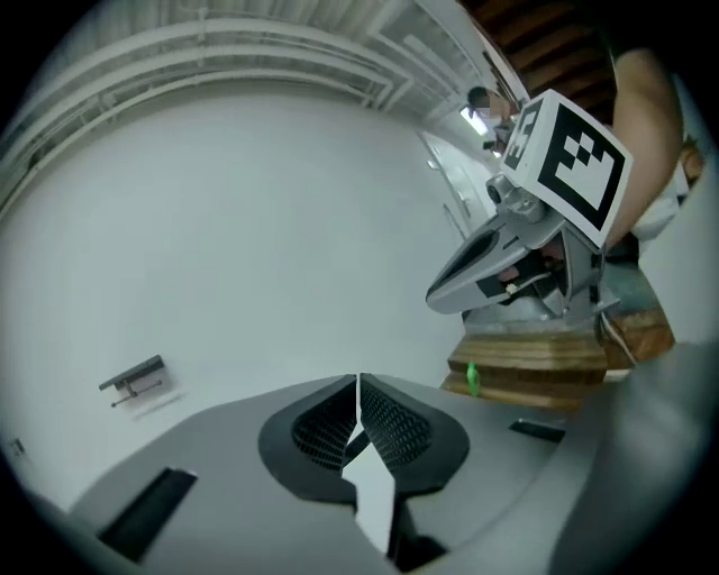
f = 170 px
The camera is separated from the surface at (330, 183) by 0.854 meters.
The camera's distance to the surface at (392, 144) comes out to 1.267 meters.
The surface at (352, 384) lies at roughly 0.101 meters from the camera.
